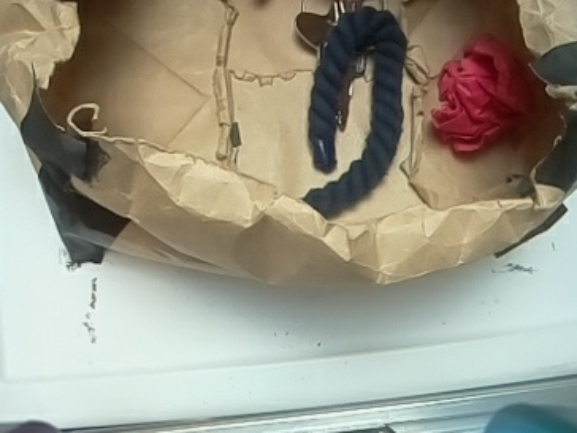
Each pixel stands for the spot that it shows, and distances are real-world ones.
> Point <384, 38> and point <443, 51>: distance? A rough figure will do.
Approximately 36 millimetres
> Point <233, 40> and point <97, 42>: distance? A rough figure will do.
Approximately 79 millimetres
> Point <97, 284> and point <568, 229>: distance? A rough figure will do.
Approximately 288 millimetres
> Depth of point <97, 42> from the viewer? A rough figure will do.
Approximately 306 millimetres
